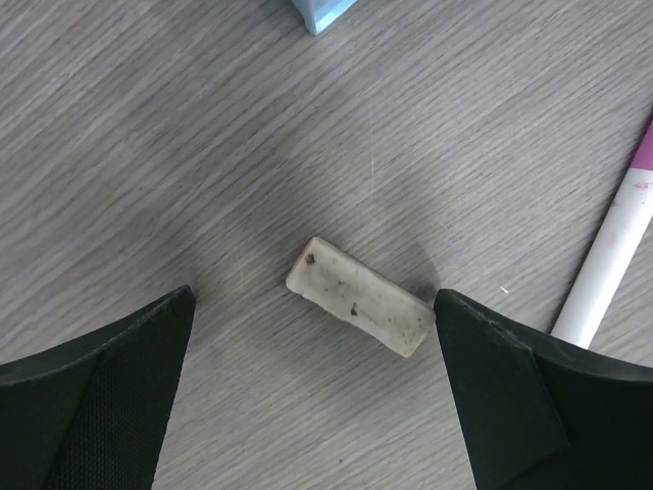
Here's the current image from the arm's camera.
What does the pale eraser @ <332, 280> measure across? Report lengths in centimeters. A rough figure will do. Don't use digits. two centimetres
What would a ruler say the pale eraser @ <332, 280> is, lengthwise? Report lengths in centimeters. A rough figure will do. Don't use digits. six centimetres
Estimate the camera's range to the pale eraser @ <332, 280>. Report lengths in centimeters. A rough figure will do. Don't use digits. fifteen centimetres
